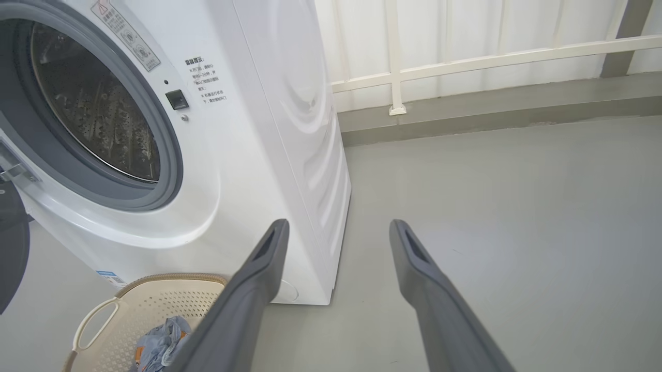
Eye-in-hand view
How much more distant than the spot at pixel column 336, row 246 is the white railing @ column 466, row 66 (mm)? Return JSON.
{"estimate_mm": 349}

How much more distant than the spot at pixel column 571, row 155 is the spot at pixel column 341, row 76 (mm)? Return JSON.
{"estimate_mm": 296}

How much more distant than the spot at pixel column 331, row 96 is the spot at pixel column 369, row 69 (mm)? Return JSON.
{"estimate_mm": 392}

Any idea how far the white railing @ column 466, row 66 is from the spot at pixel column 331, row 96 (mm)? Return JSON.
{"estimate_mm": 617}

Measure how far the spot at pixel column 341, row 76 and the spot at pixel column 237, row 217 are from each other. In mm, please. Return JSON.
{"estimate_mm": 827}

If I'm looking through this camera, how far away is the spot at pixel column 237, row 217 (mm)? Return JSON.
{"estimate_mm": 376}

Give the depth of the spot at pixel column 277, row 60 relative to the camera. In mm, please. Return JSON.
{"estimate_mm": 341}

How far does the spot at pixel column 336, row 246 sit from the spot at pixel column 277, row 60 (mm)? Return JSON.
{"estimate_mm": 394}

